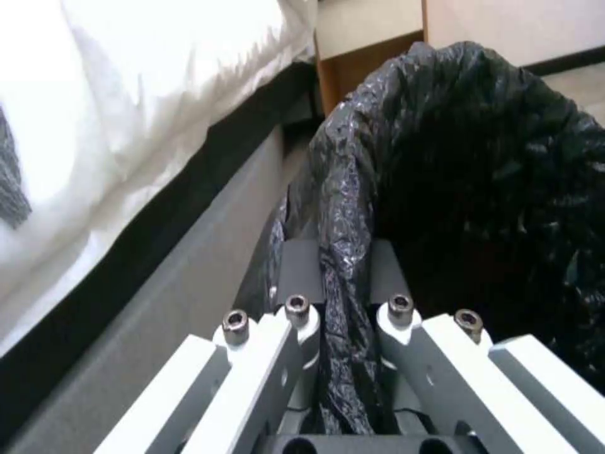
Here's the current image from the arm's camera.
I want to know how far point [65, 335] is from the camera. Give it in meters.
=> Somewhere near 0.351 m.
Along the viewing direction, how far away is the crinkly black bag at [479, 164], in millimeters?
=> It's about 186 mm away.
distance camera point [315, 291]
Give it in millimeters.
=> I'd say 102 mm.
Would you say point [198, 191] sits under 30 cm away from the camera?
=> No.
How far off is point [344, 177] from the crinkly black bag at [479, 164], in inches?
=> Straight line: 4.6 in.
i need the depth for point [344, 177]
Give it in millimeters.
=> Its depth is about 115 mm.
